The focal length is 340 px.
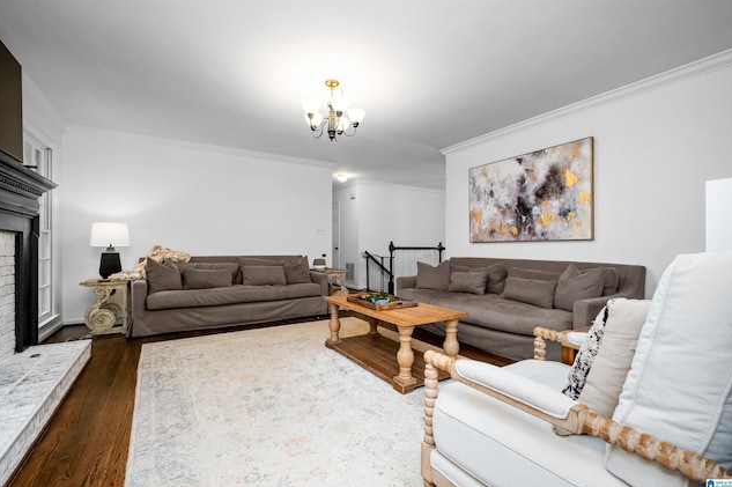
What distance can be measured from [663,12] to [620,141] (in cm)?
139

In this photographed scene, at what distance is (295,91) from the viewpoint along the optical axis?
132 inches

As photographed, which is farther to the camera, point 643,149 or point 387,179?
point 387,179

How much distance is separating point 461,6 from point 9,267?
3.81 meters

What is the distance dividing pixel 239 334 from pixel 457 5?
3.70 m

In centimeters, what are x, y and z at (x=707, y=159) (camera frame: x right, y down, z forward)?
(284, -70, 284)

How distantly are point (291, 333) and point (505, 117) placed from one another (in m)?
3.58

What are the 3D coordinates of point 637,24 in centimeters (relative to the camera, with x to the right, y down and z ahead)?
(187, -151, 235)

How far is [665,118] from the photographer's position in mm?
3077

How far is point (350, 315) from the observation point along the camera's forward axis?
16.0ft

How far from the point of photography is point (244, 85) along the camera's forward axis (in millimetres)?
3204

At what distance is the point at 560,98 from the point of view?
11.6ft

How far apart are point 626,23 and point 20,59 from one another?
4.65 metres

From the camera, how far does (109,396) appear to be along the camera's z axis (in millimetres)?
2347

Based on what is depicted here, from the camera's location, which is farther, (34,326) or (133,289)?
(133,289)

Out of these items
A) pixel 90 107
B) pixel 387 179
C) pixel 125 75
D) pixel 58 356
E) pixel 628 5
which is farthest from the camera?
pixel 387 179

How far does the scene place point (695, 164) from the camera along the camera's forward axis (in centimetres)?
290

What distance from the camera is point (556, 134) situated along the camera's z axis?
154 inches

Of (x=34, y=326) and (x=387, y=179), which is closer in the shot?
(x=34, y=326)

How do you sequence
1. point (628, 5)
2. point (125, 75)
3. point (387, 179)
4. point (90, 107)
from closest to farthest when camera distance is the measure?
point (628, 5) < point (125, 75) < point (90, 107) < point (387, 179)

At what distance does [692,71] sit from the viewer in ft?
9.42

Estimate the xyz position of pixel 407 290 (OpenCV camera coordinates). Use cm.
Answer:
(54, 62, 444)

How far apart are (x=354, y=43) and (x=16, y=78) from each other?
270cm
